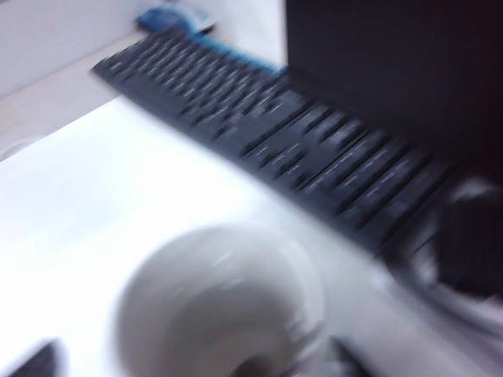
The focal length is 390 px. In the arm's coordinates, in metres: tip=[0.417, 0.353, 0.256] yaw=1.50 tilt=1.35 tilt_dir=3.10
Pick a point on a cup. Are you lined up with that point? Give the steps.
Cup: at (220, 317)
Where the gripper would land if it went straight down: below the picture
Error right in the picture ≈ -0.010 m
Error up in the picture ≈ 0.055 m
Picture right, in the arm's axes = (cos(yaw), sin(yaw)) = (cos(1.50), sin(1.50)) = (0.071, 0.997)
Picture up, in the arm's axes = (-sin(yaw), cos(yaw)) = (-0.997, 0.071)
Move = error right * picture right + error up * picture up = -0.010 * (0.071, 0.997) + 0.055 * (-0.997, 0.071) = (-0.056, -0.006) m
Target = tip + move = (0.417, 0.353) + (-0.056, -0.006) = (0.361, 0.347) m
Length of the move = sqrt((-0.056)^2 + (-0.006)^2) = 0.056 m
Lined up (within 0.02 m)? 0.056 >= 0.02, so no
